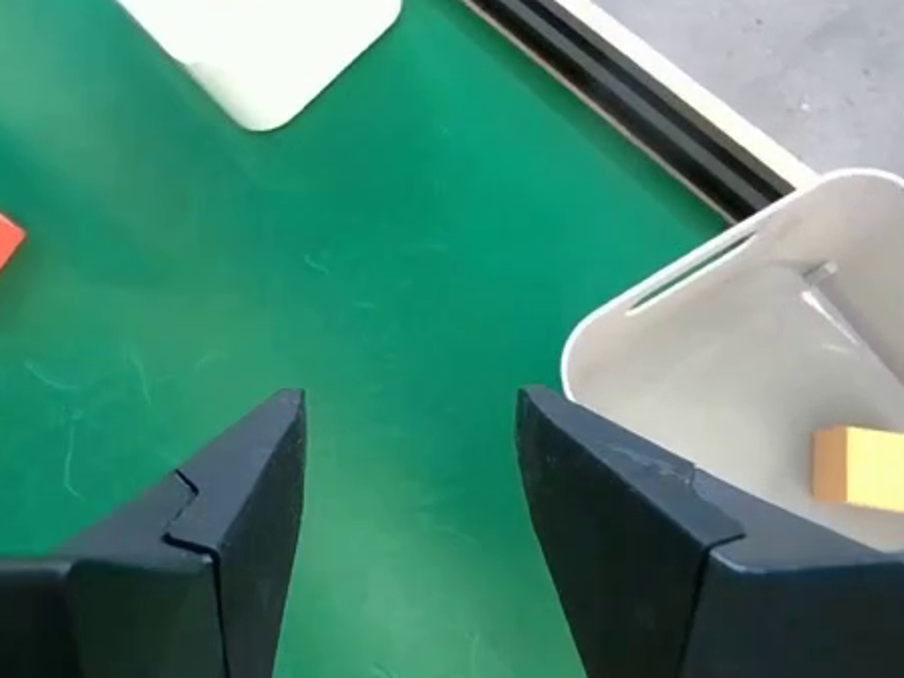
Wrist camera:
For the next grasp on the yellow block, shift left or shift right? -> Right.
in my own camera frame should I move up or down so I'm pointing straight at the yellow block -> Down.
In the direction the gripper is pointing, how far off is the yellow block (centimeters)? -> 11.3 centimetres.
